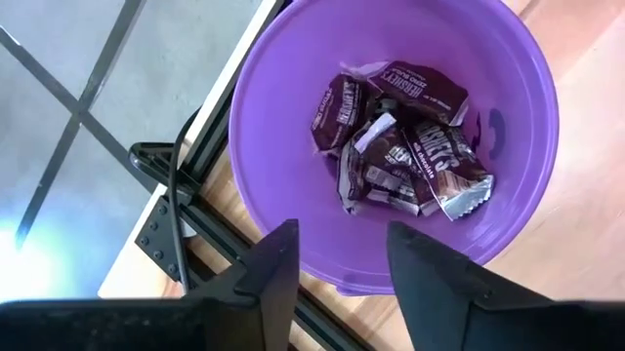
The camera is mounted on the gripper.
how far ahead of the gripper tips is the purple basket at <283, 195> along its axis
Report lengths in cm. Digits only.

8.0

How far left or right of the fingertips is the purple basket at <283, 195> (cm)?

left by 2.9

